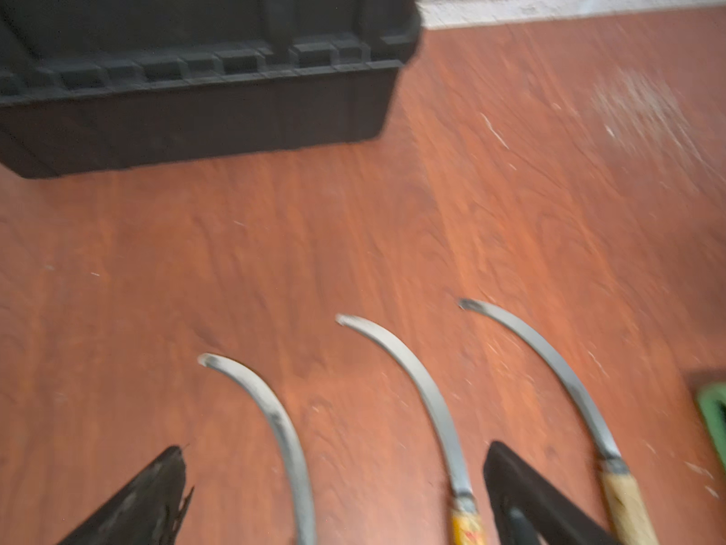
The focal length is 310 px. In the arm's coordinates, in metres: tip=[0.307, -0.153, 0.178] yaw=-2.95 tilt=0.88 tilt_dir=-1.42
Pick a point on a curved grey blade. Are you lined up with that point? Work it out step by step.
Curved grey blade: at (227, 366)
Where the gripper would land, going straight down: (326, 434)
Offset right in the picture ≈ -0.087 m
Offset up in the picture ≈ 0.051 m
Picture right, in the arm's axes = (cos(yaw), sin(yaw)) = (cos(-2.95), sin(-2.95)) = (-0.982, -0.190)
Picture up, in the arm's axes = (-sin(yaw), cos(yaw)) = (0.190, -0.982)
Move = offset right × picture right + offset up × picture up = -0.087 × (-0.982, -0.190) + 0.051 × (0.190, -0.982) = (0.095, -0.034) m
Goal = tip + move = (0.307, -0.153) + (0.095, -0.034) = (0.402, -0.187) m
Length of the move = √(0.095² + (-0.034)²) = 0.101 m
Lined up (within 0.02 m)? 0.101 ≥ 0.02, so no
